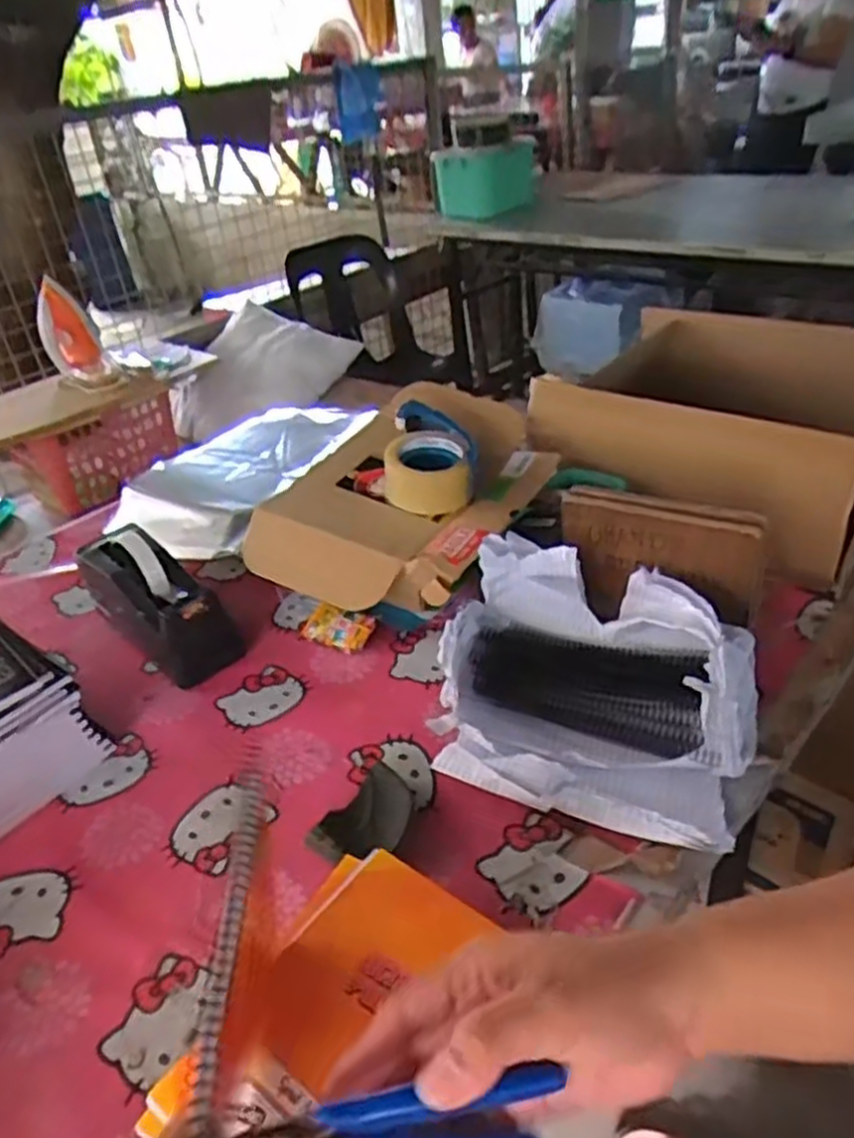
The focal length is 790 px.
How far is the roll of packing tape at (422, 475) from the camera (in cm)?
91.7
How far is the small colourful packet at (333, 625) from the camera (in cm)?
83.5
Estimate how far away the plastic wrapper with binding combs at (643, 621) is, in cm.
68.0
